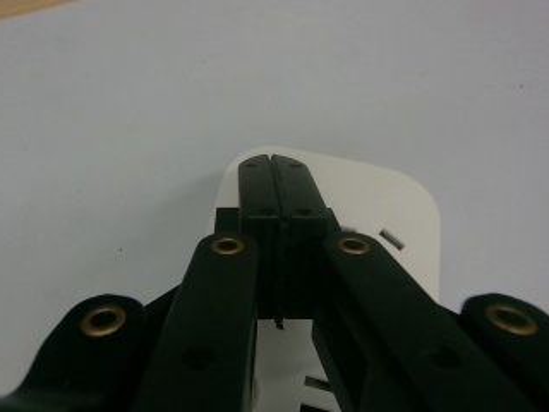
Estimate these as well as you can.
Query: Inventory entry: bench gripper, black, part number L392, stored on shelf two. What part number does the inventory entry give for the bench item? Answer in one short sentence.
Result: The part number is L392.
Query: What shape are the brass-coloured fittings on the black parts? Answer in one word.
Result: Round
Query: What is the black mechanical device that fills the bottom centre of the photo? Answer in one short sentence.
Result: It is a robot-style gripper.
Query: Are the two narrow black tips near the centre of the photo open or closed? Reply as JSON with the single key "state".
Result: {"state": "closed"}
Query: Which one is less deep in the scene, point <301, 280> or point <548, 158>? Tell me briefly.
Result: I'd say point <301, 280>.
Query: What distance separates the white power strip at <404, 210> from the camera? Tell me briefly.
Result: 11.7cm, roughly.
